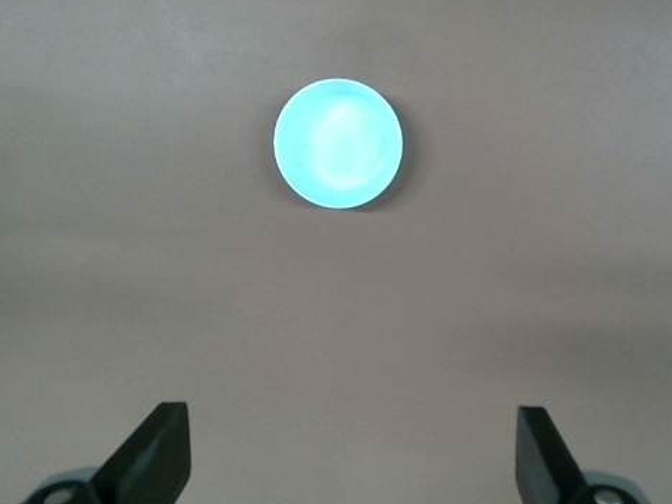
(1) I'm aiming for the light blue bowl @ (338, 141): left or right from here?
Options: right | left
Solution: left
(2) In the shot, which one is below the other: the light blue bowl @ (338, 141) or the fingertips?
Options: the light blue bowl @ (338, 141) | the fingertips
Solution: the fingertips
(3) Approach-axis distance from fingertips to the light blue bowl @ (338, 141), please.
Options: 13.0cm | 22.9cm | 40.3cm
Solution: 40.3cm
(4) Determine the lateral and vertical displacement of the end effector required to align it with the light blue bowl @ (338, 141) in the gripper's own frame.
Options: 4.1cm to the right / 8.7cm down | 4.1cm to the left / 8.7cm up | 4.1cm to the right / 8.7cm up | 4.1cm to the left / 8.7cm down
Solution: 4.1cm to the left / 8.7cm up
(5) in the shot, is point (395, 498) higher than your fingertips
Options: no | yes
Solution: no
